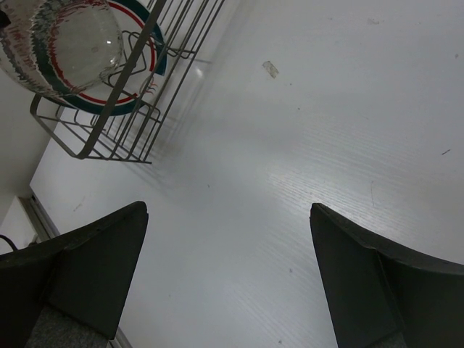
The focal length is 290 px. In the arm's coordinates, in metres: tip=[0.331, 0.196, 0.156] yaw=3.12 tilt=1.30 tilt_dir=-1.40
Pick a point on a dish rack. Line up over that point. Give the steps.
Dish rack: pixel (113, 130)
Where the gripper would land: (320, 239)
Offset right in the picture ≈ -0.354 m
Offset up in the picture ≈ 0.217 m
Picture right, in the arm's axes = (cos(yaw), sin(yaw)) = (cos(3.12), sin(3.12)) = (-1.000, 0.022)
Picture up, in the arm's axes = (-sin(yaw), cos(yaw)) = (-0.022, -1.000)
Move = offset right × picture right + offset up × picture up = -0.354 × (-1.000, 0.022) + 0.217 × (-0.022, -1.000) = (0.349, -0.225) m
Target = tip + move = (0.331, 0.196) + (0.349, -0.225) = (0.680, -0.029) m
Length of the move = √(0.349² + (-0.225)²) = 0.415 m
Lined up to begin with (within 0.02 m)? 0.415 ≥ 0.02, so no
